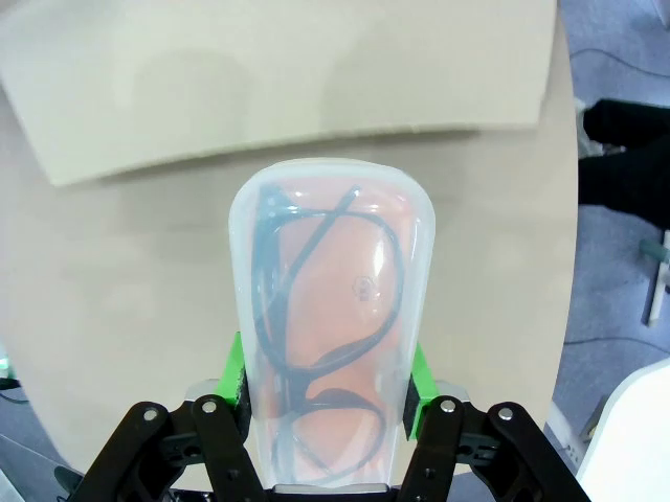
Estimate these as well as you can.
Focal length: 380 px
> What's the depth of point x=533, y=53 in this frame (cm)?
18cm
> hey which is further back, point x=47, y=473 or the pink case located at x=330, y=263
point x=47, y=473
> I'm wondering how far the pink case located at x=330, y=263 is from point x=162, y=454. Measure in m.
0.07m
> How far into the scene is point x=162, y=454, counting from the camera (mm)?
87mm
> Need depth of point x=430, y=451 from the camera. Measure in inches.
3in
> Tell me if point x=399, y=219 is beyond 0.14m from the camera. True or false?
false
